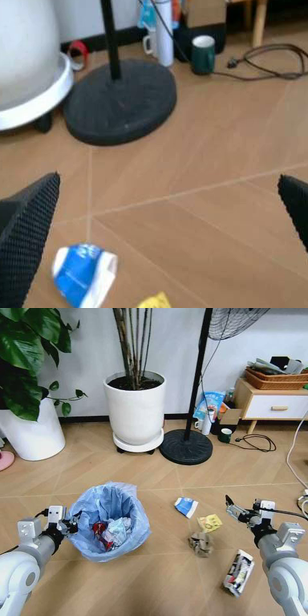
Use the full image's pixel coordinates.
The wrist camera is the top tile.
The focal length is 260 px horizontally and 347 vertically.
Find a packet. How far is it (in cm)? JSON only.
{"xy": [82, 278], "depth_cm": 49.0}
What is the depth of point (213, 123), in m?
0.794
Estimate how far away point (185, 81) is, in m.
0.971
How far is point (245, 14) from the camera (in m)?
1.192
